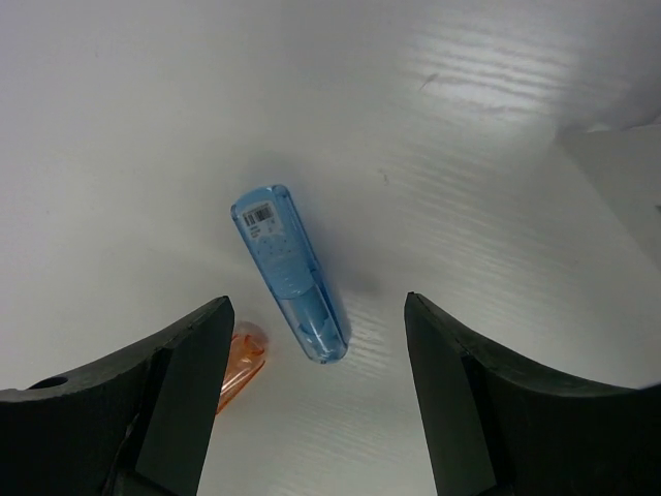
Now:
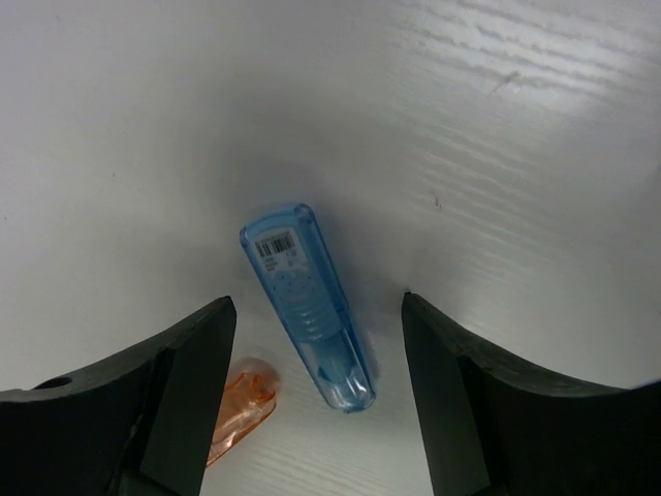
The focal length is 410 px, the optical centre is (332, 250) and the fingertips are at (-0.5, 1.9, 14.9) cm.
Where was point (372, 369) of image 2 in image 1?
[343, 322]
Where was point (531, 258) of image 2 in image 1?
[465, 221]
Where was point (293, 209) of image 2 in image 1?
[271, 187]
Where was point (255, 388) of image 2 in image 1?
[247, 345]
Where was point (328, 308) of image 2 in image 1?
[303, 267]
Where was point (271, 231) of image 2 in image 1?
[254, 204]
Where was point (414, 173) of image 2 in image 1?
[365, 150]
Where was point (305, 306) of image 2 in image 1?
[283, 265]
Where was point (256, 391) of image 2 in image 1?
[248, 347]
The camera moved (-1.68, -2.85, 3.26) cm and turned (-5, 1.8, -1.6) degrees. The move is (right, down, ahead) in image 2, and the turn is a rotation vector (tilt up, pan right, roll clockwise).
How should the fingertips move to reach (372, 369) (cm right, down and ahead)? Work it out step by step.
Same point in image 1: (343, 322)
Lens distortion: small
Without the rotation = (343, 322) rotated by (5, -1.8, 1.6) degrees = (329, 286)
Parallax in y = 286 - 369 = -83 px
Pixels from centre = 286 - 250 = 36 px
Depth = (focal length × move down - pixels from centre × move ahead) / parallax = (410 × (-2.85) - 36 × 3.26) / (-83) = (-1168.5 - 117.36) / (-83) = -1285.86 / (-83) = 15.5 cm
Right of the camera = (x - centre x) × depth / focal length = (372 - 332) × 15.5 / 410 = 1.5 cm
Down from the camera = (y - centre y) × depth / focal length = (369 - 250) × 15.5 / 410 = 4.5 cm
From the fingertips = (right, down, depth) - fingertips = (1.5, 4.5, 15.5) - (-0.5, 1.9, 14.9) = (2.0, 2.6, 0.6) cm
Between the fingers? no
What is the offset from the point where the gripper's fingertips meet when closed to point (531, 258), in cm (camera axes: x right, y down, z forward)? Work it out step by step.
Same point in image 1: (465, 221)
Lens distortion: small
Without the rotation = (465, 221) rotated by (5, -1.8, 1.6) degrees = (453, 189)
Parallax in x = 453 - 531 = -78 px
Pixels from centre = 453 - 332 = 121 px
Depth = (focal length × move right - pixels from centre × move ahead) / parallax = (410 × (-1.68) - 121 × 3.26) / (-78) = (-688.8 - 394.46) / (-78) = -1083.26 / (-78) = 13.9 cm
Right of the camera = (x - centre x) × depth / focal length = (531 - 332) × 13.9 / 410 = 6.7 cm
Down from the camera = (y - centre y) × depth / focal length = (258 - 250) × 13.9 / 410 = 0.3 cm
From the fingertips = (right, down, depth) - fingertips = (6.7, 0.3, 13.9) - (-0.5, 1.9, 14.9) = (7.2, -1.6, -1.0) cm
Between the fingers? no
